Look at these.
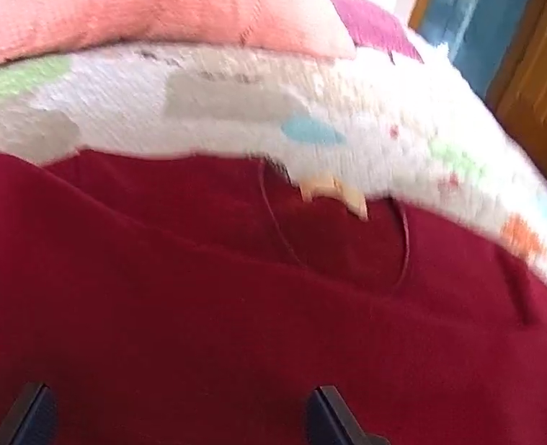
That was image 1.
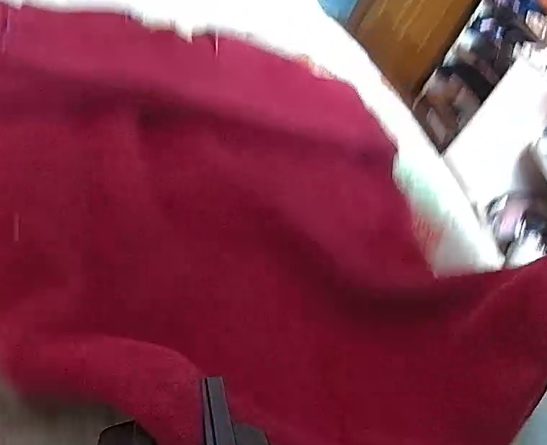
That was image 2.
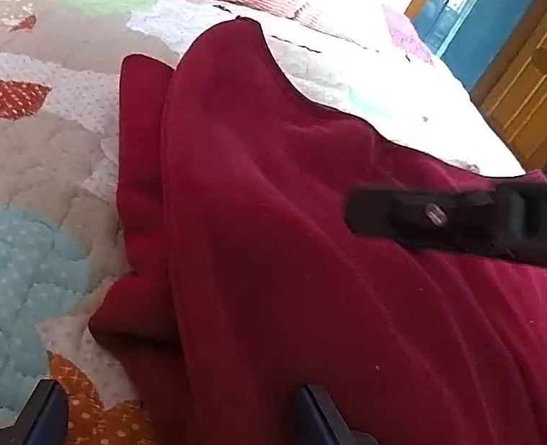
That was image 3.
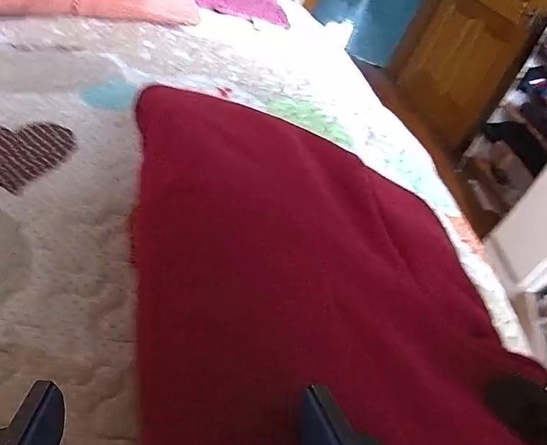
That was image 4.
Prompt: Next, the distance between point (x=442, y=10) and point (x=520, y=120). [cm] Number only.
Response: 122.3

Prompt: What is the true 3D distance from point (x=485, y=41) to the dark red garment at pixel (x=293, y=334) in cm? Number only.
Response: 273.9

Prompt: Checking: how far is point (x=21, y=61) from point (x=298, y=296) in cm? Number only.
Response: 30.7

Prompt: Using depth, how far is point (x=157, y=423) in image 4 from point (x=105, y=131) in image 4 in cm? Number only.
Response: 21.9

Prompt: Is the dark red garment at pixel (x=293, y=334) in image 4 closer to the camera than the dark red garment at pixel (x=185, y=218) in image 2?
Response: yes

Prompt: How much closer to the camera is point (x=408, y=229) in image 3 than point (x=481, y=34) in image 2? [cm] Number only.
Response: 187.5

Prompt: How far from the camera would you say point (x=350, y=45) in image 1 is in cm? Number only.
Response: 51.7

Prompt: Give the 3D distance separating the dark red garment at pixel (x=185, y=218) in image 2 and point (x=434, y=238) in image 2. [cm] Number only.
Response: 25.1

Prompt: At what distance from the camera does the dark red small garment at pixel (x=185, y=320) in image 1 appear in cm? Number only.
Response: 17.6

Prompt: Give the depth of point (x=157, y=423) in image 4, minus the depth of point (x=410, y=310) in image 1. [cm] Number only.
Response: -12.4

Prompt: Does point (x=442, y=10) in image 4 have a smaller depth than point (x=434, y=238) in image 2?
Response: no

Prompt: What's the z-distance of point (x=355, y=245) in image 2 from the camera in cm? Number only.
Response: 28.9

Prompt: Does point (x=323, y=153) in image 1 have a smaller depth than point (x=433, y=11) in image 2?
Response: yes

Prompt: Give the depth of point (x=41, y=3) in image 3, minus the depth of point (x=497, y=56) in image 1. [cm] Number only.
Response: -260.0

